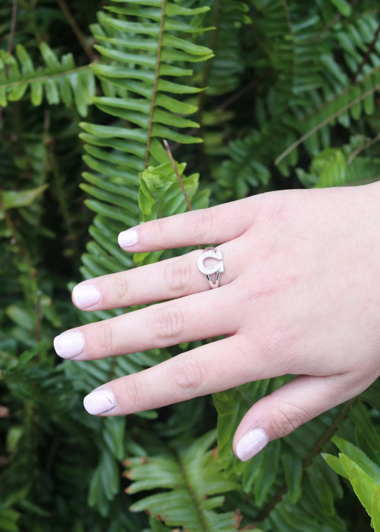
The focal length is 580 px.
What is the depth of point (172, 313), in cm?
26.5
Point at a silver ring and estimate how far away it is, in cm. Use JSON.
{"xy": [213, 268], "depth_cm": 26.7}
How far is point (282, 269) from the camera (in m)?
0.264
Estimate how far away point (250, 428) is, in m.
0.253
